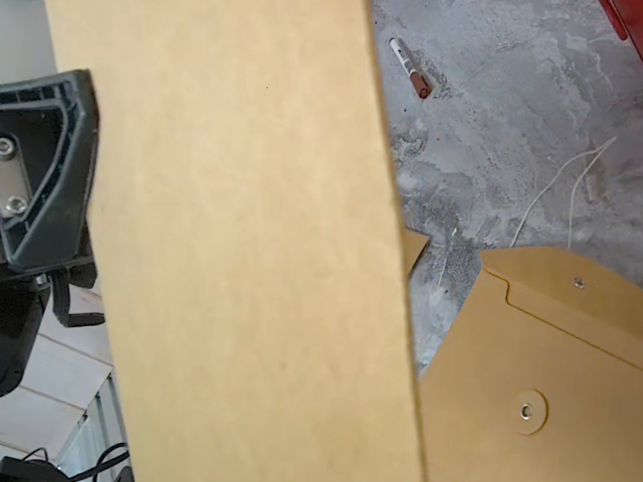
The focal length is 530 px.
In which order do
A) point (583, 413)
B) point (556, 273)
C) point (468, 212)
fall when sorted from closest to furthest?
point (583, 413)
point (556, 273)
point (468, 212)

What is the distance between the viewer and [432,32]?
606mm

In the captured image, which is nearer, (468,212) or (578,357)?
(578,357)

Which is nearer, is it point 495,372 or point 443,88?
point 495,372

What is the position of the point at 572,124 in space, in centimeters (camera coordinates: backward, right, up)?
(-37.9, 18.9, 8.2)

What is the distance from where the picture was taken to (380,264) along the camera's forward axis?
6.7 centimetres

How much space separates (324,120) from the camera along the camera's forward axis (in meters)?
0.07

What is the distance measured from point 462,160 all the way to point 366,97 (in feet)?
1.36

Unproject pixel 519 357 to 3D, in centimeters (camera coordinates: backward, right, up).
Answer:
(-32.2, 12.5, -6.8)

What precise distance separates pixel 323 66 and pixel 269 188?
0.073 ft

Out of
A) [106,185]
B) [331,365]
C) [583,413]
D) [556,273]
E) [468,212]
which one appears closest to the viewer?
[331,365]

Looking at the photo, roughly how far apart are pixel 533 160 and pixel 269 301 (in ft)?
1.15

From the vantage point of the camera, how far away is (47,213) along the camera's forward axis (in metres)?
0.19

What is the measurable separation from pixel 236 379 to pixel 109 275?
0.09 metres

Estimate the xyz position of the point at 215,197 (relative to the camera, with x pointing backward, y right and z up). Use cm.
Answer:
(-10.1, -1.9, 0.8)

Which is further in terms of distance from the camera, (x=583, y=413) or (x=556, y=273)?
(x=556, y=273)

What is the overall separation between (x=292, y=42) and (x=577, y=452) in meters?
0.27

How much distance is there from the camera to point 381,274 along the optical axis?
0.07 meters

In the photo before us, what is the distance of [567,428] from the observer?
28.0 cm

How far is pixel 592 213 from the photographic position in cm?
33.1

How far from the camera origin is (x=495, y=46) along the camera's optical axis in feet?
1.63

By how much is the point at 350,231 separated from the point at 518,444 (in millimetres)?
276

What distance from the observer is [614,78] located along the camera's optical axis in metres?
0.37
